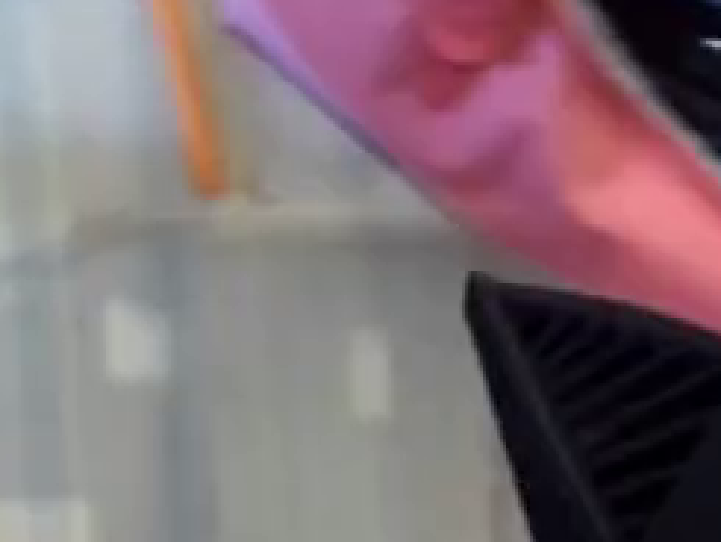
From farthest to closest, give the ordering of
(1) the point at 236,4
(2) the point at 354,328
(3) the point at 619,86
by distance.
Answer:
(2) the point at 354,328 > (1) the point at 236,4 > (3) the point at 619,86

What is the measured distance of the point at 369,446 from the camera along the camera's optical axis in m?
0.38

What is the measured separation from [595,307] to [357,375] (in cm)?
19.1

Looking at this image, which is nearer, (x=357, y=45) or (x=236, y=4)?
(x=357, y=45)

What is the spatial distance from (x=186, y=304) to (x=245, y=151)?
0.184 feet

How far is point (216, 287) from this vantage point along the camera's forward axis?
36.6cm

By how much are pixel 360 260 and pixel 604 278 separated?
8.6 centimetres

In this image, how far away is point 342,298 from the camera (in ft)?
1.22

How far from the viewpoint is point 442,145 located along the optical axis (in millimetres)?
323

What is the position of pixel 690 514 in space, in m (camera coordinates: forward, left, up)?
(0.149, -0.042, -0.032)

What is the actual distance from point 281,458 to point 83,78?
0.482ft

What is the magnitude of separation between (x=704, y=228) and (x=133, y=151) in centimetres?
17.9

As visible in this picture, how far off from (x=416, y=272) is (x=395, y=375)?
0.04 meters

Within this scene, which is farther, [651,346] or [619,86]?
[619,86]

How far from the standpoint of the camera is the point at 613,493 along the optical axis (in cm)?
15.9

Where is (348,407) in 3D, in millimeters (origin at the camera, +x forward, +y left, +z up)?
(375, 5, -47)

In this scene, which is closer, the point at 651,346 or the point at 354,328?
the point at 651,346

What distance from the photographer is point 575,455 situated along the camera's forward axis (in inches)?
6.71

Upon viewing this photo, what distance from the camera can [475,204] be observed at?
33.6cm

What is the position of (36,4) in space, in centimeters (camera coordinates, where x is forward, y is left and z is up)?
(35.0, 10.9, 9.0)

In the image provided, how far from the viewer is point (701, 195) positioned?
0.982 ft

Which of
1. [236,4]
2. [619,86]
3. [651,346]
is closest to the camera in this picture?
[651,346]

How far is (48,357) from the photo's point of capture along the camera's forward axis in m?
0.36
